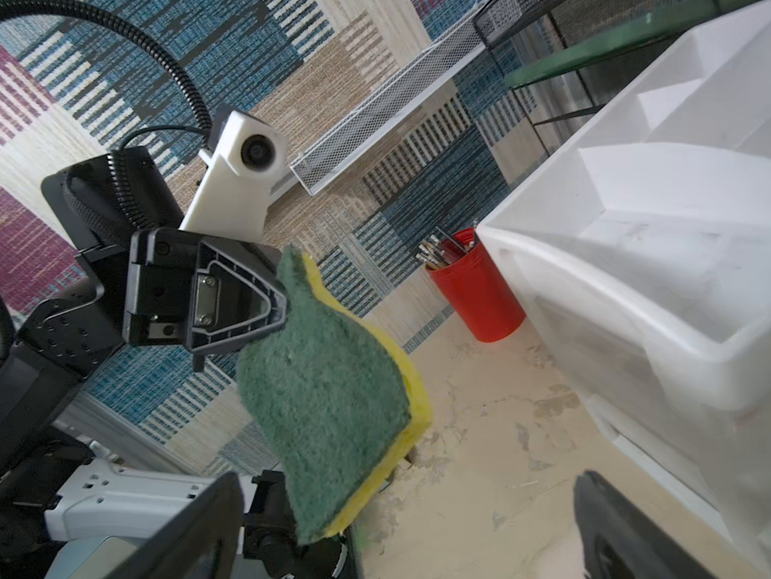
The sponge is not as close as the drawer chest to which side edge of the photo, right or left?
right
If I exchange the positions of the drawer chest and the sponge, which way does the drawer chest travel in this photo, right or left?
left
